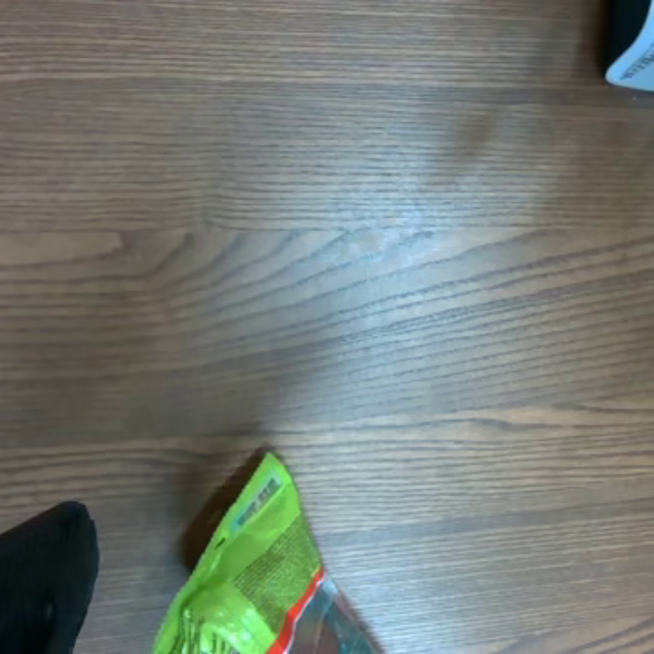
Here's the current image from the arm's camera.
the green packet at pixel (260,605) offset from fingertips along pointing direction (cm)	14.1
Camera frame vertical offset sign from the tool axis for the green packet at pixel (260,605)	down
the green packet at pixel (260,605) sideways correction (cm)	left 7.2
